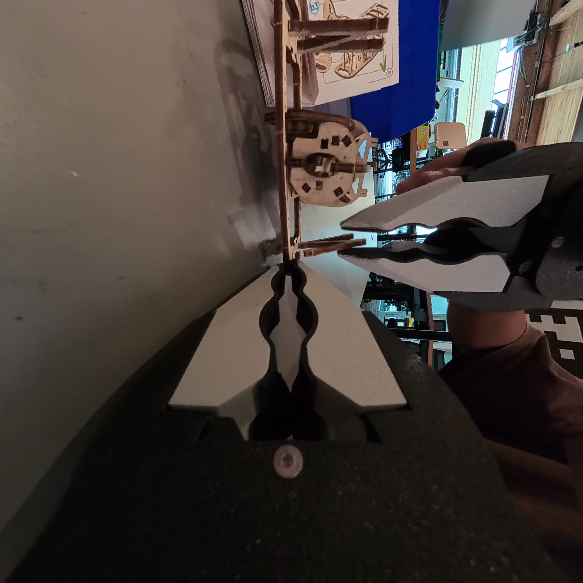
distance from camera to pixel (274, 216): 6.1 inches
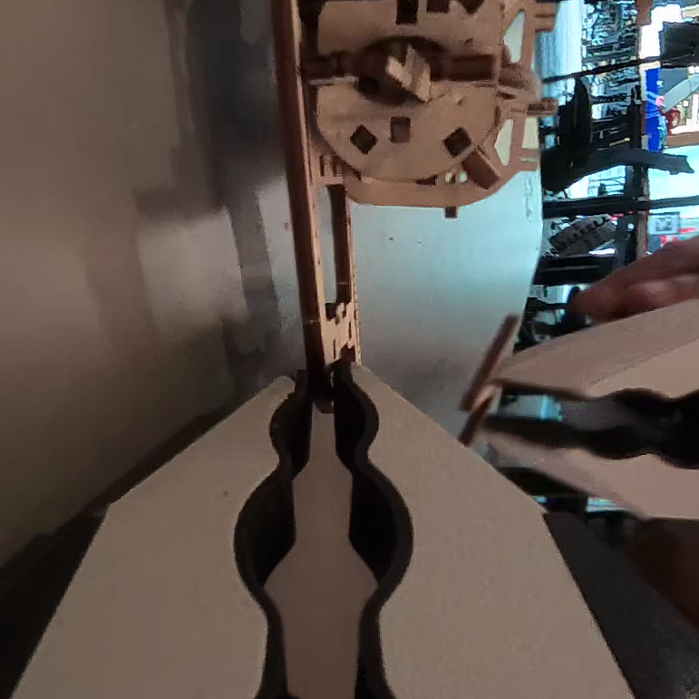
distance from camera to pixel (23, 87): 3.9 inches
